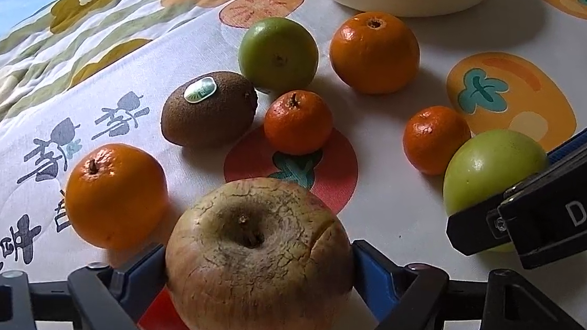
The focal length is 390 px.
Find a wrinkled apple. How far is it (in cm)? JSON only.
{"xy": [260, 269], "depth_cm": 11.9}
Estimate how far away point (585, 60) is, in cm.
21.8
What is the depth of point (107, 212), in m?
0.191
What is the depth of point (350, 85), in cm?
24.0
